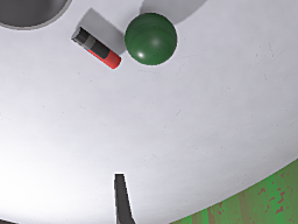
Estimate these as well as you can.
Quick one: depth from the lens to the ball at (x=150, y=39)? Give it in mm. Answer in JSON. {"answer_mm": 233}
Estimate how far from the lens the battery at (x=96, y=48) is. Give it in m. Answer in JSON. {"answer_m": 0.275}
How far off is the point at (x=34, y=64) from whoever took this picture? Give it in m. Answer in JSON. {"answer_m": 0.303}
